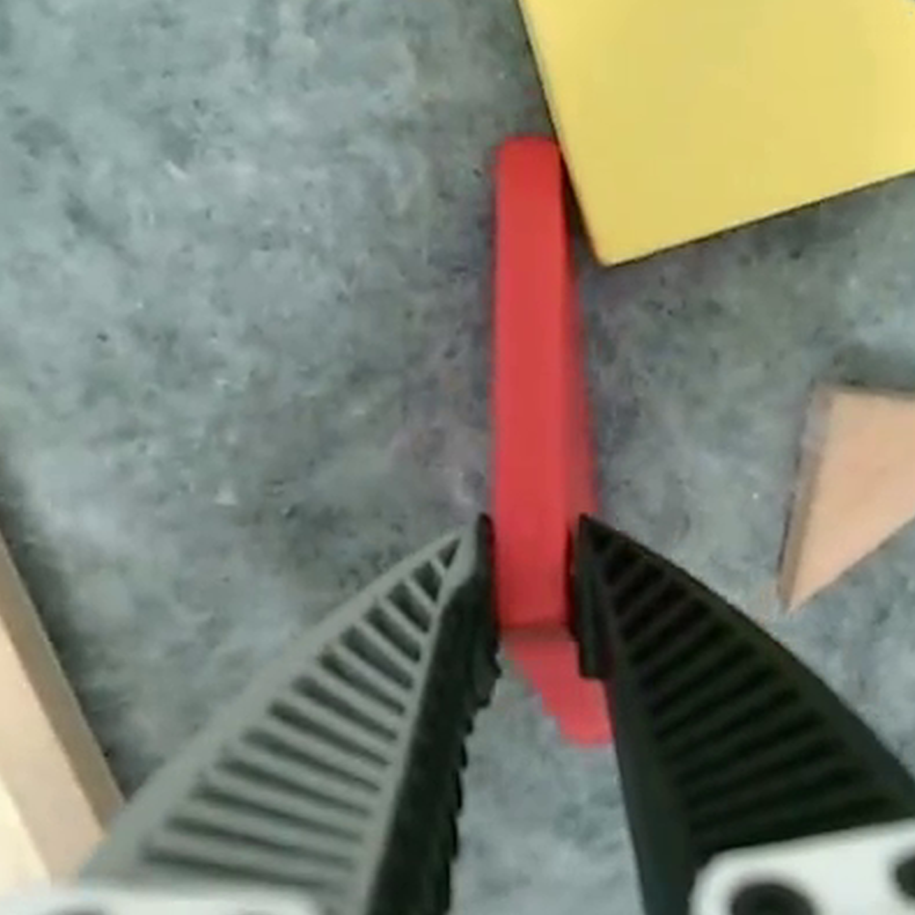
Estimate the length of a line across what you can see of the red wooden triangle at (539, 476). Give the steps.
Physical size: about 7.7 cm
Opposite edges: (518, 137), (555, 720)
Size in the image = sqrt((555 - 518)^2 + (720 - 137)^2) = 584 px
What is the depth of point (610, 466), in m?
0.15
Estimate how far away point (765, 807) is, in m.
0.08
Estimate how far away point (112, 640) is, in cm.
14.6
